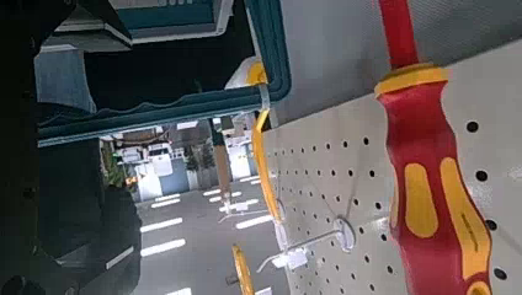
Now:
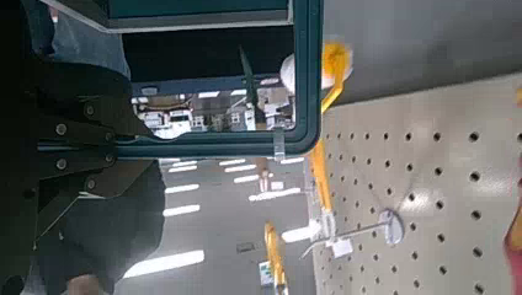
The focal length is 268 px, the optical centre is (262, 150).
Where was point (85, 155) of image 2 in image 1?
on the gripper
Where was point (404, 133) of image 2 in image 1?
[341, 141]
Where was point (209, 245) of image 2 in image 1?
[196, 281]
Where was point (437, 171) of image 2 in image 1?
[371, 173]
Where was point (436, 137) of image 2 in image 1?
[365, 141]
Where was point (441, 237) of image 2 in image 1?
[384, 237]
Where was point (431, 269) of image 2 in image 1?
[381, 270]
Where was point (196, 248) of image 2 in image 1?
[184, 287]
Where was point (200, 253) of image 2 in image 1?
[187, 291]
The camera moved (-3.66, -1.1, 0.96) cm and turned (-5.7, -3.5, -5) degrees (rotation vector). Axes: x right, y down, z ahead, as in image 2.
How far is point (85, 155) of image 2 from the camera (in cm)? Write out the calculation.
Same point in image 1: it moves with the camera, so can't triangulate
Estimated depth ≈ 10.2 cm
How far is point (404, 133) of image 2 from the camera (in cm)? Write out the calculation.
Same point in image 1: (341, 141)
Lens distortion: small
Corrected for the turn = (341, 141) rotated by (5.7, 3.5, 5) degrees = (361, 122)
Shift in x = 361 - 404 = -43 px
Pixels from centre = 361 - 262 = 99 px
Depth = (focal length · move right - pixels from centre · move ahead) / shift = (268 · (-3.66) - 99 · 0.96) / (-43) = (-980.88 - 95.04) / (-43) = -1075.92 / (-43) = 25.0 cm
